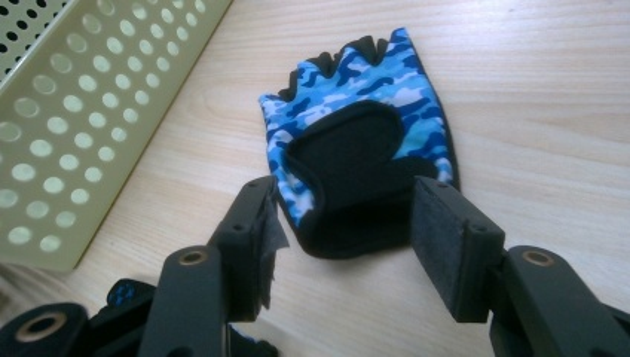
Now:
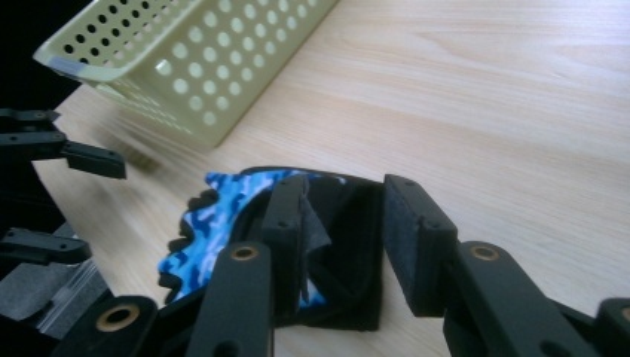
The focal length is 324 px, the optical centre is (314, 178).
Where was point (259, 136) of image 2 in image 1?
[121, 248]
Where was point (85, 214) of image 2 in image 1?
out of view
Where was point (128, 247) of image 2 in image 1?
out of view
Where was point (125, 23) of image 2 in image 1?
out of view
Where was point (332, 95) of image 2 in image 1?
[198, 186]
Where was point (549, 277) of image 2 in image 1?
out of view
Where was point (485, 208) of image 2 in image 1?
[369, 341]
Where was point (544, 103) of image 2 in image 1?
hidden
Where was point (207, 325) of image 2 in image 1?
on the gripper
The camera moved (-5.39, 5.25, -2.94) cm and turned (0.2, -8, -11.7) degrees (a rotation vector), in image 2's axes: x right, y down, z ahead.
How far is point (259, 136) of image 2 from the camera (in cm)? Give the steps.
In image 1: (121, 248)
Lens distortion: small
With the camera's turn undone = (121, 248) rotated by (-0.2, 8, 11.7) degrees = (168, 211)
Parallax in x = 168 − 259 = -91 px
Pixels from centre = 168 − 314 = -146 px
Depth = (focal length × move right − pixels from centre × move ahead) / parallax = (324 × (-5.39) − (-146) × (-2.94)) / (-91) = (-1746.36 − 429.24) / (-91) = -2175.6 / (-91) = 23.9 cm
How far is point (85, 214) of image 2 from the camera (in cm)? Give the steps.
In image 1: out of view, so can't triangulate
Estimated depth ≈ 27.3 cm
